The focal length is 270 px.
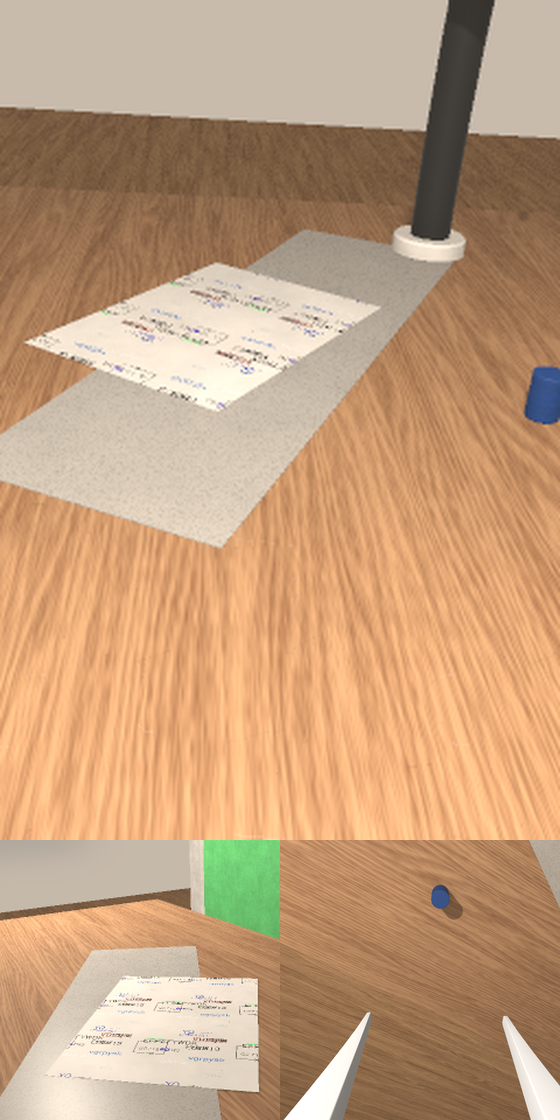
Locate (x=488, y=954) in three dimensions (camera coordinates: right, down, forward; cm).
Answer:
(12.9, -4.8, 51.2)

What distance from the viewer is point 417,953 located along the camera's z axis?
51.9 centimetres

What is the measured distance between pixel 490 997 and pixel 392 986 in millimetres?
203

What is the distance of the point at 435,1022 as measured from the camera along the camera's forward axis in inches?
54.36

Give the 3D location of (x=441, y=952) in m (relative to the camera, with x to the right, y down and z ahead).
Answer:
(0.040, -0.052, 0.515)

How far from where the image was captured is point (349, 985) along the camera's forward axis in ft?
4.246

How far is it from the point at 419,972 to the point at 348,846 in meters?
0.247

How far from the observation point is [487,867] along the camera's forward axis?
0.434m

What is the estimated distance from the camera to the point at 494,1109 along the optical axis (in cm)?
171.7

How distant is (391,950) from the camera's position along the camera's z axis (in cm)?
51.9

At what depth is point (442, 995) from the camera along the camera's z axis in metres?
0.565

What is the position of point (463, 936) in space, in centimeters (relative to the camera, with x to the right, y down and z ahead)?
(8.0, -7.9, 49.6)

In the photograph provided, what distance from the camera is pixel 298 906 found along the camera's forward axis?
48.7 centimetres

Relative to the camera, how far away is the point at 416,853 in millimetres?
431

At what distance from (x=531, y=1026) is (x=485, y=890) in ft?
1.040

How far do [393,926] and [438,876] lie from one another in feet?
0.386
